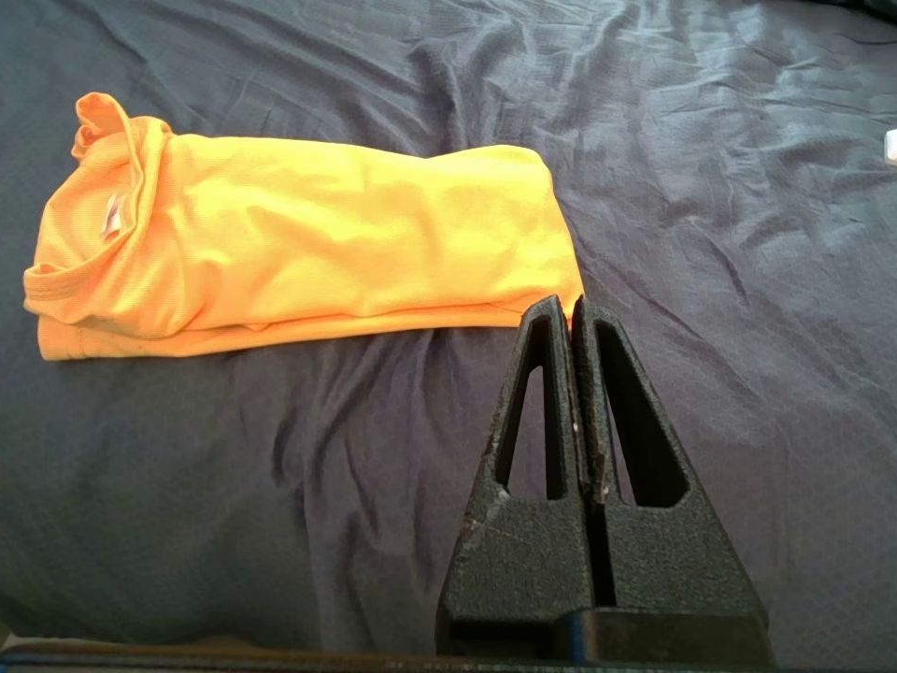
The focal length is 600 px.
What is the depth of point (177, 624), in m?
0.307
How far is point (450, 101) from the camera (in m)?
0.512
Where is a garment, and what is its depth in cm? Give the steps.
Location: (306, 247)
Edges: (39, 227), (563, 215)
Size in the image = sqrt((563 - 39)**2 + (227 - 215)**2) = 524 px
Actual size ~ 28.6 cm
Distance = focal length * actual size / size in the image = 600 * 28.6 / 524 = 32.7 cm
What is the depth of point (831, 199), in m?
0.470
